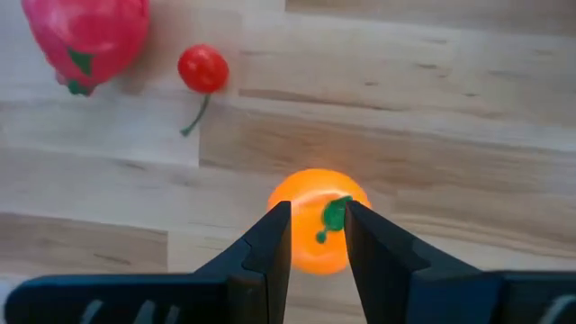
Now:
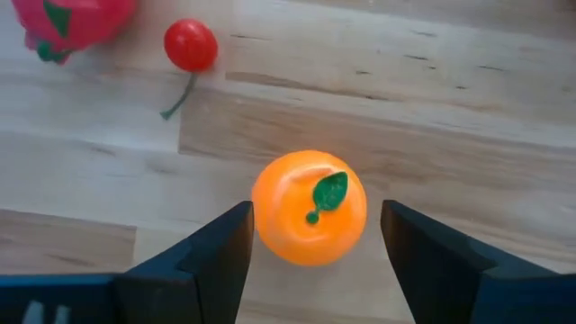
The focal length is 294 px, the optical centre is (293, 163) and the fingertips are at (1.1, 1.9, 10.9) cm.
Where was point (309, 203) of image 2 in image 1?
[318, 224]
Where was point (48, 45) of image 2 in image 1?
[76, 82]
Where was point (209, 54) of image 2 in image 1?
[220, 78]
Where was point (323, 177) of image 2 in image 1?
[329, 200]
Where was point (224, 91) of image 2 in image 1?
[237, 107]
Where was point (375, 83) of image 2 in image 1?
[384, 94]
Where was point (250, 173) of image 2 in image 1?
[266, 183]
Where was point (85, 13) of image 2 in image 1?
[105, 54]
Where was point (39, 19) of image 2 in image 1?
[65, 62]
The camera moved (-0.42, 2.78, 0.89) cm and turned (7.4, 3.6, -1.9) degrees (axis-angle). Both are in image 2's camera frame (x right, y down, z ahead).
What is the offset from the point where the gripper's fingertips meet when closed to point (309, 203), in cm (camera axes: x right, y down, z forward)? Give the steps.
Same point in image 1: (318, 224)
Lens distortion: small
With the camera's turn undone = (318, 224) rotated by (-7.4, -3.6, 1.9) degrees = (297, 265)
Parallax in y = 265 - 203 = 62 px
Pixels from centre = 265 - 163 = 102 px
Depth = (focal length * move down - pixels from centre * move ahead) / parallax = (294 * 2.78 - 102 * 0.89) / 62 = (817.32 - 90.78) / 62 = 726.54 / 62 = 11.7 cm
Right of the camera = (x - centre x) * depth / focal length = (309 - 293) * 11.7 / 294 = 0.6 cm
Down from the camera = (y - centre y) * depth / focal length = (203 - 163) * 11.7 / 294 = 1.6 cm
Offset = (right, down, depth) - fingertips = (0.6, 1.6, 11.7) - (1.1, 1.9, 10.9) = (-0.5, -0.3, 0.8) cm
Would the fingertips close on that exact spot? maybe
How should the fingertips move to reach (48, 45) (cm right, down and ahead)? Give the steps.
Same point in image 1: (76, 82)
Lens distortion: small
With the camera's turn undone = (76, 82) rotated by (-7.4, -3.6, 1.9) degrees = (55, 111)
Parallax in y = 111 - 45 = 66 px
Pixels from centre = 111 - 163 = -52 px
Depth = (focal length * move down - pixels from centre * move ahead) / parallax = (294 * 2.78 - (-52) * 0.89) / 66 = (817.32 - (-46.28)) / 66 = 863.6 / 66 = 13.1 cm
Right of the camera: about -11.1 cm
Down from the camera: about -5.4 cm
Offset = (right, down, depth) - fingertips = (-11.1, -5.4, 13.1) - (1.1, 1.9, 10.9) = (-12.2, -7.3, 2.2) cm
Would the fingertips close on that exact spot? no
